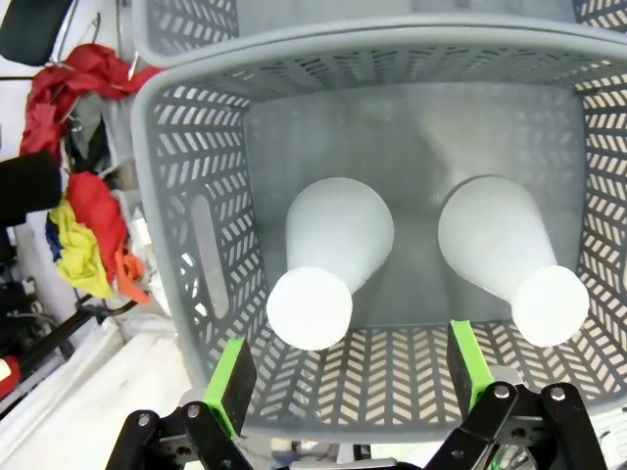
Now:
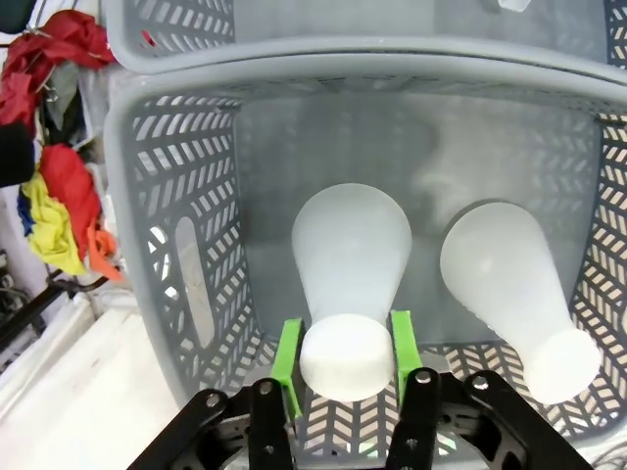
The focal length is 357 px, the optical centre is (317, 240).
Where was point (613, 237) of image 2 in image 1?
[605, 201]
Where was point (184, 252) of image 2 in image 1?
[200, 225]
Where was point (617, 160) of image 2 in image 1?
[599, 126]
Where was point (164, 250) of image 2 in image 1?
[181, 218]
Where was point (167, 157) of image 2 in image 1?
[183, 141]
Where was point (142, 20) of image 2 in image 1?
[161, 30]
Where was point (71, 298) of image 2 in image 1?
[99, 323]
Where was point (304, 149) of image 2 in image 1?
[306, 141]
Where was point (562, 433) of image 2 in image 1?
hidden
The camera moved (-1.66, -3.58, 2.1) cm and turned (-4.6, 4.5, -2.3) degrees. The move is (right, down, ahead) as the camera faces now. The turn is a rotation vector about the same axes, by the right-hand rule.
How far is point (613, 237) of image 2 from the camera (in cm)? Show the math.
Match in image 1: (605, 201)
Lens distortion: too large to triangulate
Estimated depth ≈ 20.1 cm
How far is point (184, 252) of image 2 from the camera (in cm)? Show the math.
Match in image 1: (200, 225)
Lens distortion: too large to triangulate
Estimated depth ≈ 18.6 cm
